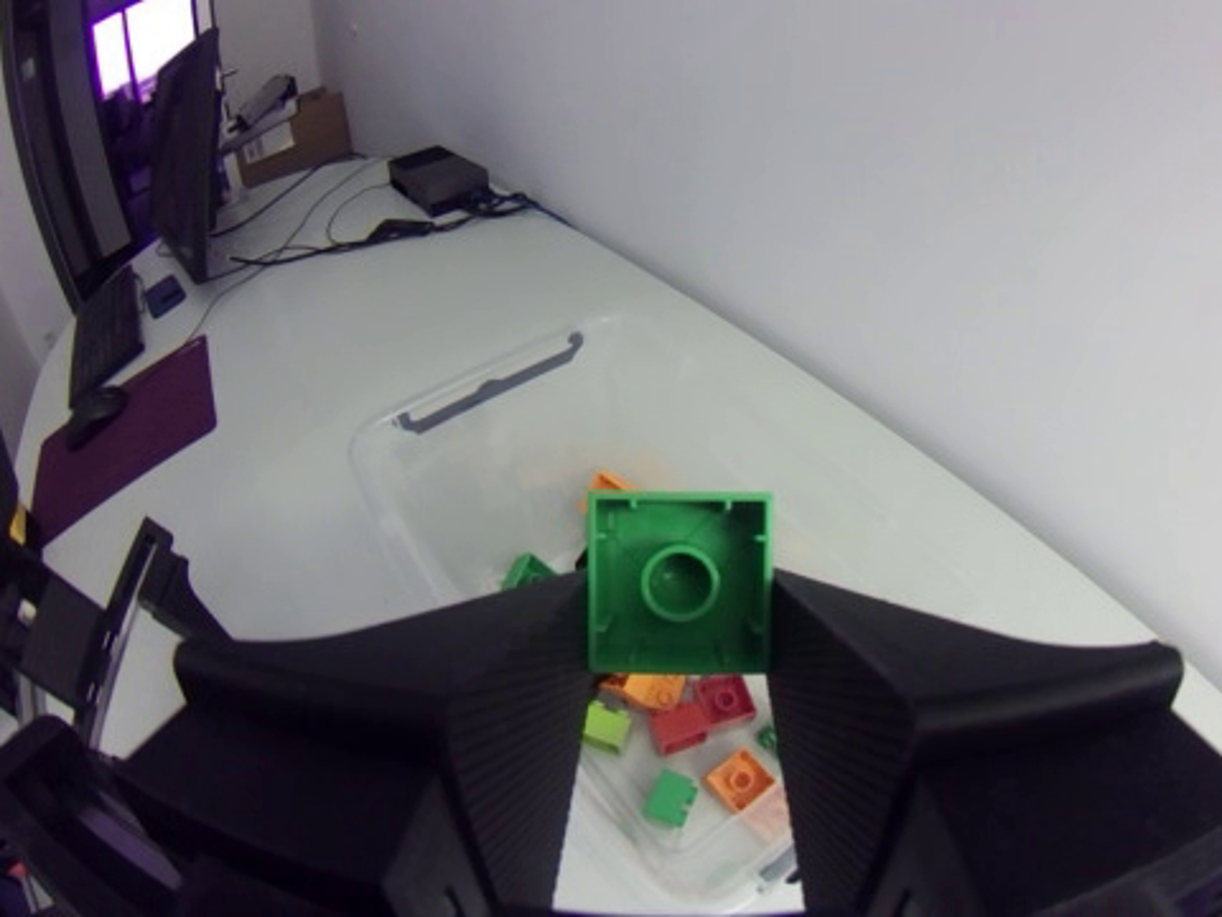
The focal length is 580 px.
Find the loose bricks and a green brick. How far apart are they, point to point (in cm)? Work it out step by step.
Loose bricks: at (691, 727), depth ≈ 31.0 cm
Green brick: at (678, 584), depth ≈ 10.1 cm
Gap in the image plane ≈ 14.8 cm
Depth gap = 31.0 - 10.1 = 20.9 cm
Distance = sqrt(gap in the image plane^2 + depth gap^2) = sqrt(14.8^2 + 20.9^2) = 25.6 cm
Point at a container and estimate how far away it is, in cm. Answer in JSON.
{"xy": [406, 472], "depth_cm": 29.8}
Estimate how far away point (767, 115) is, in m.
0.498
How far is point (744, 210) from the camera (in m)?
0.584
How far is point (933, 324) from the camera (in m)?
0.481
